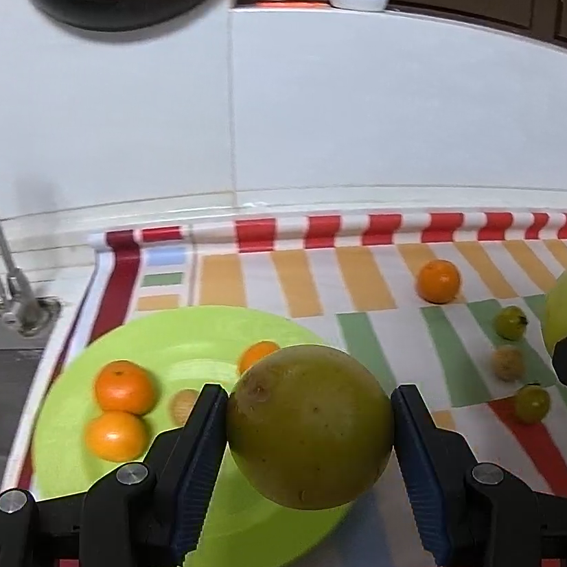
[request] From where this photo was taken, how far away is the big yellow-green round fruit? Reply in plain English.
[reply] Judging by eye, the big yellow-green round fruit is 94 mm from the camera.
[request] From where this photo was taken, how far away is the lime-green plate? Reply in plain English.
[reply] Judging by eye, the lime-green plate is 318 mm from the camera.
[request] I'm about to grab the big yellow-green round fruit. How wide is it? Reply in plain English.
[reply] The span of the big yellow-green round fruit from edge to edge is 43 mm.
